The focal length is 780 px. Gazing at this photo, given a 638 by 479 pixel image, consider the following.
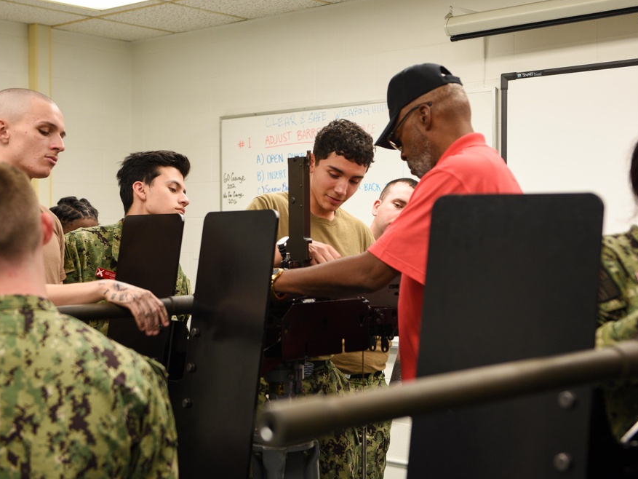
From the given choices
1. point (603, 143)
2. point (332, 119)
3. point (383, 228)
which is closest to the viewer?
point (383, 228)

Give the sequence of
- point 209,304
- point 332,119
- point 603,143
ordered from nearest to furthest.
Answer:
point 209,304, point 603,143, point 332,119

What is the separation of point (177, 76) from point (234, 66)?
53cm

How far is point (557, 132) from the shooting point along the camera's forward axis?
13.3 ft

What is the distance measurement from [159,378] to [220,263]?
383mm

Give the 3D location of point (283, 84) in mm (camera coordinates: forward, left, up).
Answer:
(5131, 234, 1018)

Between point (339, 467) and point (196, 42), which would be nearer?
point (339, 467)

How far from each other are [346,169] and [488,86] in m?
2.04

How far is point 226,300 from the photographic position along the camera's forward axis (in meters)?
1.61

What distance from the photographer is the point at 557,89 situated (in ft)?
13.2

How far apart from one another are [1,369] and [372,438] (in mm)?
1839

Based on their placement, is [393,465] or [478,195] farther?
[393,465]

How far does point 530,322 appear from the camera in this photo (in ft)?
3.64

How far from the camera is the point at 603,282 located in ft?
3.98

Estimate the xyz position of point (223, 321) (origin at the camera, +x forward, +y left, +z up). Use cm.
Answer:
(161, 20, -17)

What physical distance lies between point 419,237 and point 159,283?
634mm

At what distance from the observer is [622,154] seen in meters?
3.82

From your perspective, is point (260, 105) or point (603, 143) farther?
point (260, 105)

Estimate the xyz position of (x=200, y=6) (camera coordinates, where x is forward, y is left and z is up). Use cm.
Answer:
(487, 74, 145)

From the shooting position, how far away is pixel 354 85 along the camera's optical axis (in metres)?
4.80

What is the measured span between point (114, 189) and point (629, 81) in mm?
3617

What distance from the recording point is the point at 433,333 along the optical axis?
1.25 m

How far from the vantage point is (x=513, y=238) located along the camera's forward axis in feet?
3.79
